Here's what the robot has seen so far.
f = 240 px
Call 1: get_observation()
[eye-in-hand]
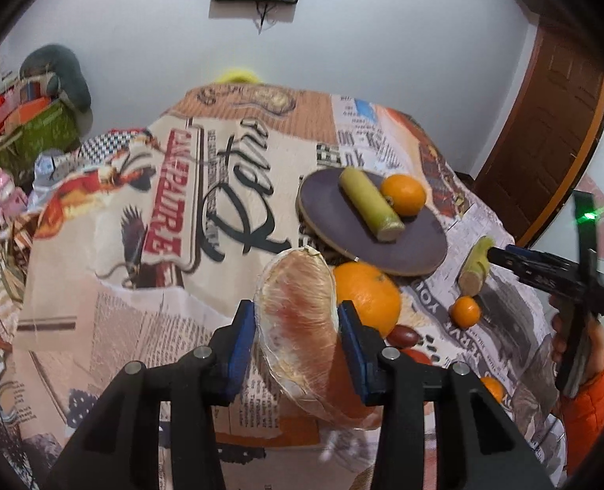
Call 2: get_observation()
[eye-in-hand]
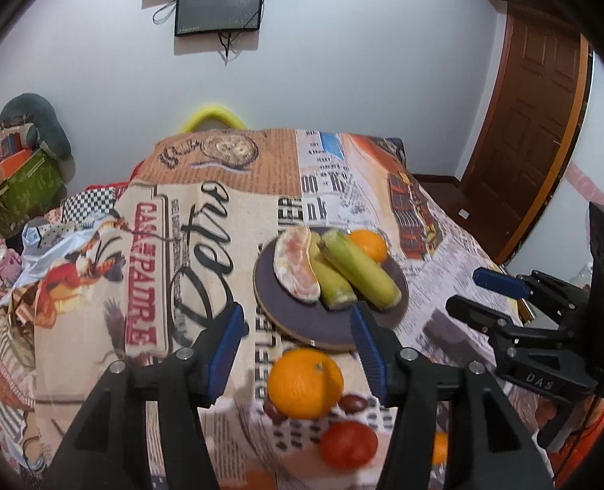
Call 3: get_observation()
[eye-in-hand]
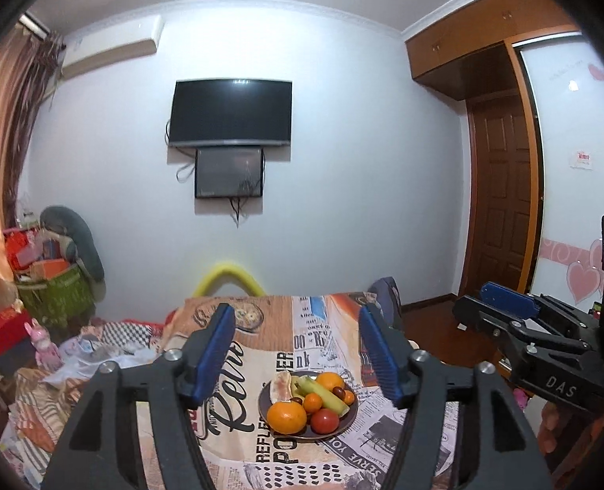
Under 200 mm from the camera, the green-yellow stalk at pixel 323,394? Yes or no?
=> No.
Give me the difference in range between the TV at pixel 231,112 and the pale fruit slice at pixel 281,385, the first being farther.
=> Estimated 779 mm.
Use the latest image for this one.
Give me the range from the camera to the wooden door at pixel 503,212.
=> About 1505 mm from the camera.
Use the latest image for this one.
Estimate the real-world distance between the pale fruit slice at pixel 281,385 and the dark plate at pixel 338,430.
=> approx 148 mm
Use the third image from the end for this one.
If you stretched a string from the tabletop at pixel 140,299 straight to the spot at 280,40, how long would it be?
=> Somewhere around 1268 mm.
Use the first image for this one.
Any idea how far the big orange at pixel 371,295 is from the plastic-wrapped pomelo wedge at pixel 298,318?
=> Best guess: 69 mm.
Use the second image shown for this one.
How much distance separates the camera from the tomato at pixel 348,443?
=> I'd estimate 139 mm.
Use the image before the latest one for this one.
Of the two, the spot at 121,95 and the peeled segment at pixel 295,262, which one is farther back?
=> The spot at 121,95 is farther.
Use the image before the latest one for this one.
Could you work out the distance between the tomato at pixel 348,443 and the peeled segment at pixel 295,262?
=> 202 mm
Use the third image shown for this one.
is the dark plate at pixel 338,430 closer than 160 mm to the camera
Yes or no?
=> No.
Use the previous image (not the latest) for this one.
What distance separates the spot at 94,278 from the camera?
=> About 214 mm from the camera.
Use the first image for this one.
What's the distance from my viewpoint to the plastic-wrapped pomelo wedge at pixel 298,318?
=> About 104 mm.
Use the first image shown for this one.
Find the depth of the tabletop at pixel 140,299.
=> It's about 168 mm away.
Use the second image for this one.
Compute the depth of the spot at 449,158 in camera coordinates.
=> About 1769 mm from the camera.
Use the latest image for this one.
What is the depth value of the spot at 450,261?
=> Approximately 2017 mm.
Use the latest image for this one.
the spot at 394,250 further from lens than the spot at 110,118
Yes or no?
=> Yes.
